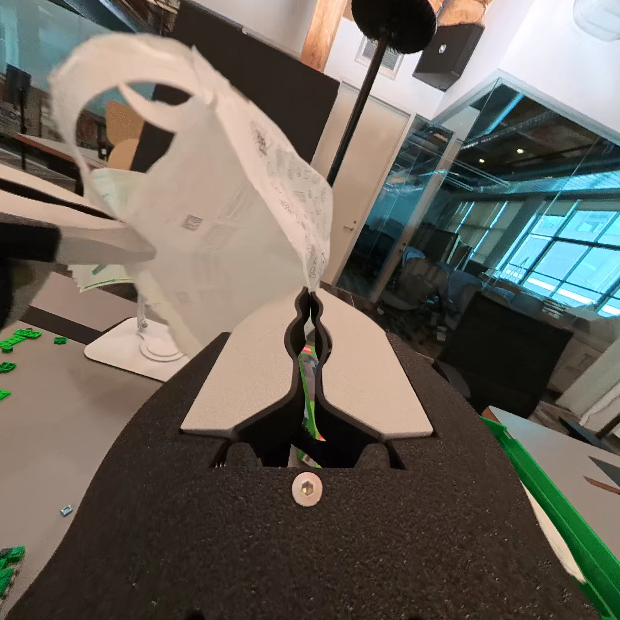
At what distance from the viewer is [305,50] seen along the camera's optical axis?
1980mm

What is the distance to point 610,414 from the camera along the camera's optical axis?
9.644 ft

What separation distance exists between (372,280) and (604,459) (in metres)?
3.529

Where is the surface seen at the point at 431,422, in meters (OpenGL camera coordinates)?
(0.031, -0.028, -0.066)

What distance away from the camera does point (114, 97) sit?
3313 mm

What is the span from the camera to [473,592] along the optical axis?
3.8 cm

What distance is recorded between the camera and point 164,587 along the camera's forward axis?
38mm

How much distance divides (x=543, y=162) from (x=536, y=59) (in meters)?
2.974

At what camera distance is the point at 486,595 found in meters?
0.038

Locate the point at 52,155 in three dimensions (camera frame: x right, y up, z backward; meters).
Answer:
(-1.571, 0.946, -1.589)

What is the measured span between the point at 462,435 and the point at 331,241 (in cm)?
394.9

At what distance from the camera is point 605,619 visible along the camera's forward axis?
1.105ft

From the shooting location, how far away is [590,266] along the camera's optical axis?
400.9 cm

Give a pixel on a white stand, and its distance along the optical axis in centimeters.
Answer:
(134,349), 52.5 centimeters

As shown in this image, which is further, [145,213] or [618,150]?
[618,150]

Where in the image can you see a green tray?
(552,496)

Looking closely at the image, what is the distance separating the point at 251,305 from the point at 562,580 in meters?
0.141

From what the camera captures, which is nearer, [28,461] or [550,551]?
[550,551]
